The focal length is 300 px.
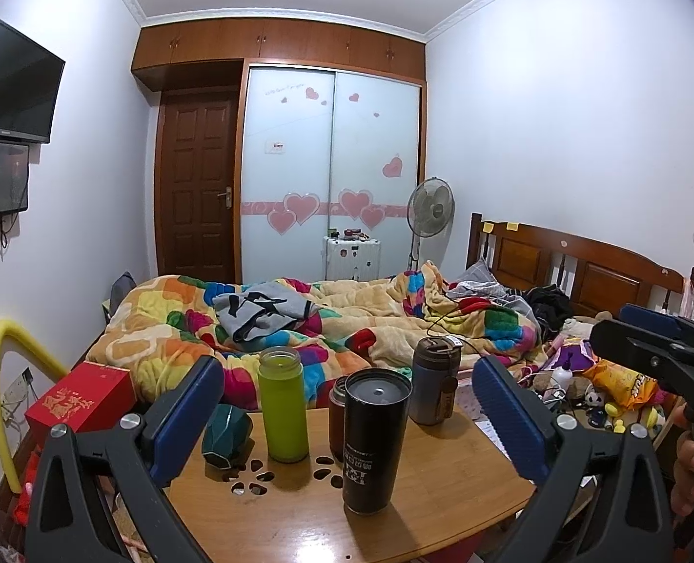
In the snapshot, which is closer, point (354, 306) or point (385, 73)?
point (354, 306)

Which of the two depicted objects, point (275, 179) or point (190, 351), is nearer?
point (190, 351)

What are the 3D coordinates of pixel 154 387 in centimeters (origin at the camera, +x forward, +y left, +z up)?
(57.3, 45.3, -25.3)

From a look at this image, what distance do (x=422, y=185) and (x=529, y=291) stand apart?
1100mm

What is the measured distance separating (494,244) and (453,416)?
1.421 meters

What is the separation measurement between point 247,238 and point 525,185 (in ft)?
6.461

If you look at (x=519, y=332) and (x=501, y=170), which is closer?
(x=519, y=332)

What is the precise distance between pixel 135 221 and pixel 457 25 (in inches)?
126.21

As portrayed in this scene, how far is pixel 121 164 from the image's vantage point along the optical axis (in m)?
1.751

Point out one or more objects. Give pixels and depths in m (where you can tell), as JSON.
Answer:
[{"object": "red box", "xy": [81, 397]}, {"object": "grey tumbler", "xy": [435, 379], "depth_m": 0.458}, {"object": "tall black cup", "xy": [375, 440], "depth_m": 0.254}, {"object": "small wooden table", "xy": [300, 533]}, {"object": "colourful blanket", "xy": [349, 319], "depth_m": 1.019}, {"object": "dark teal faceted cup", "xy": [226, 436], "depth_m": 0.364}]

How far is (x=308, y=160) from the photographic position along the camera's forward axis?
2190mm

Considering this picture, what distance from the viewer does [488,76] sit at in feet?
4.850

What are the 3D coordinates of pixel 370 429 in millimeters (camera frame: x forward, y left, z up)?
(252, -21, -136)

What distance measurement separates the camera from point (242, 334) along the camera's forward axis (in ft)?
2.910

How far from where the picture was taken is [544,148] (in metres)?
1.208

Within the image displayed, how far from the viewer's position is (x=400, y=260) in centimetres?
258.0

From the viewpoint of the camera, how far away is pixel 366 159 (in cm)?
229.4

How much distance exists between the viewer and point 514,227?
58.28 inches
